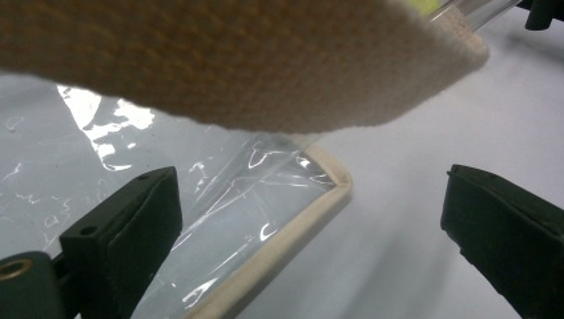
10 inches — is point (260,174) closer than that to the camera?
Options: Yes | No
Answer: Yes
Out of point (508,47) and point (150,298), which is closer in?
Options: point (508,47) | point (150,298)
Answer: point (150,298)
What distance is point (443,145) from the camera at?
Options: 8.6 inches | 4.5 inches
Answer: 8.6 inches
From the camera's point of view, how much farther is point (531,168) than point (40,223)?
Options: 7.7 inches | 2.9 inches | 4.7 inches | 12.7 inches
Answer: 2.9 inches
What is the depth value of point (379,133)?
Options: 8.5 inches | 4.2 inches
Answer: 8.5 inches
